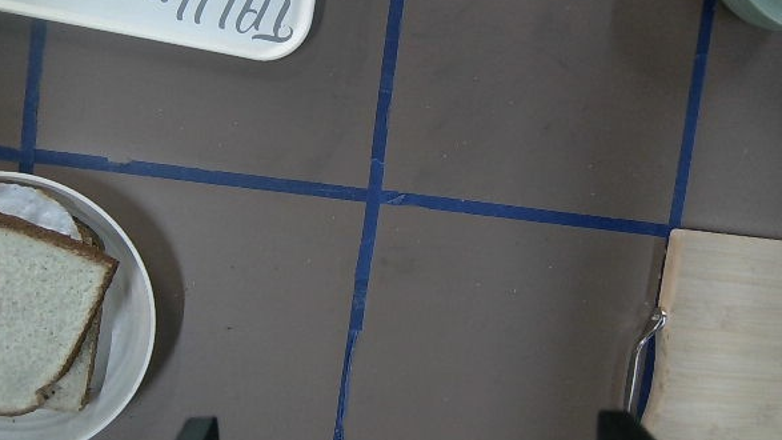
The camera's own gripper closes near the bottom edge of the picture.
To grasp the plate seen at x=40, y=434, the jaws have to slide left.
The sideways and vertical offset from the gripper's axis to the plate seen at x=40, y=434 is 23.7 cm to the left and 13.5 cm down.
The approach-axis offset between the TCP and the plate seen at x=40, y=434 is 26.3 cm.
